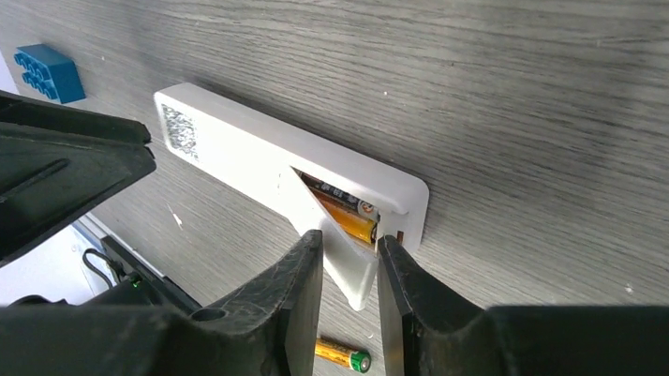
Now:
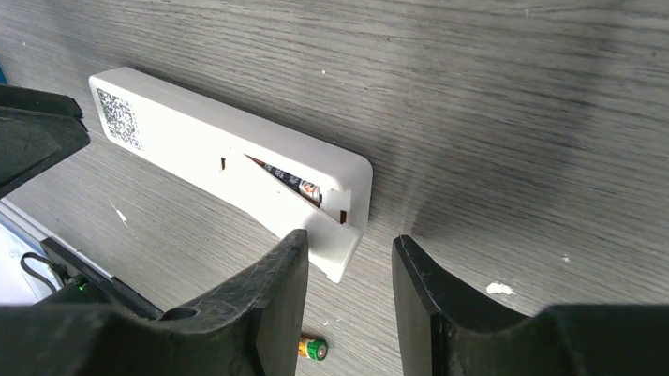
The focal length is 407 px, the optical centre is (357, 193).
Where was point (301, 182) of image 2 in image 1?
[359, 202]
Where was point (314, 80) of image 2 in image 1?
[375, 100]
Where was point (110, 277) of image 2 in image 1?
[161, 276]
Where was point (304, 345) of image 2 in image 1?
[347, 356]
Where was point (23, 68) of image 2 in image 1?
[100, 80]
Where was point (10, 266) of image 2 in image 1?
[72, 260]
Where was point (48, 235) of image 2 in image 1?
[107, 234]
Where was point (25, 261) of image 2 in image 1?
[87, 256]
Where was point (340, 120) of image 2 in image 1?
[399, 140]
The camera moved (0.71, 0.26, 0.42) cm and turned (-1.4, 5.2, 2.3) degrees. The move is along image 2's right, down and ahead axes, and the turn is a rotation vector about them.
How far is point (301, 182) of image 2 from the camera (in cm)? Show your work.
In image 1: (359, 202)
Lens distortion: small
Corrected for the turn = (359, 202) rotated by (1.4, -5.2, -2.3) degrees = (322, 193)
Shift in x = 322 - 301 = 21 px
Pixels from centre = 322 - 357 = -35 px
Depth = (focal length * move right - pixels from centre * move ahead) / shift = (407 * 0.71 - (-35) * 0.42) / 21 = (288.97 - (-14.7)) / 21 = 303.67 / 21 = 14.5 cm
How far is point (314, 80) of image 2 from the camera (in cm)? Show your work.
In image 1: (375, 100)
Lens distortion: small
Corrected for the turn = (375, 100) rotated by (1.4, -5.2, -2.3) degrees = (334, 90)
Shift in x = 334 - 314 = 20 px
Pixels from centre = 334 - 357 = -23 px
Depth = (focal length * move right - pixels from centre * move ahead) / shift = (407 * 0.71 - (-23) * 0.42) / 20 = (288.97 - (-9.66)) / 20 = 298.63 / 20 = 14.9 cm
